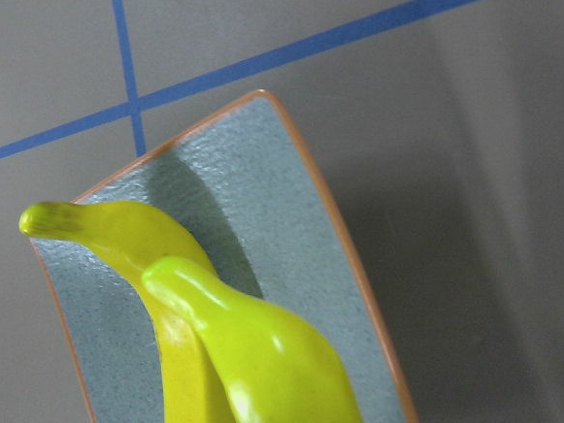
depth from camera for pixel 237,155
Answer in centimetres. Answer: 21.3
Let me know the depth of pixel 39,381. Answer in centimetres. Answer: 42.3
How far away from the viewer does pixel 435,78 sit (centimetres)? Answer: 21.7
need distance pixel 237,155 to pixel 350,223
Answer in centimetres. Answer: 7.5
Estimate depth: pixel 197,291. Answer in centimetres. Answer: 16.5
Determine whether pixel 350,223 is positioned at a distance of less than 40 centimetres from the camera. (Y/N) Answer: Y.
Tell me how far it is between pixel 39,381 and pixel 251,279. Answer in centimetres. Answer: 30.7
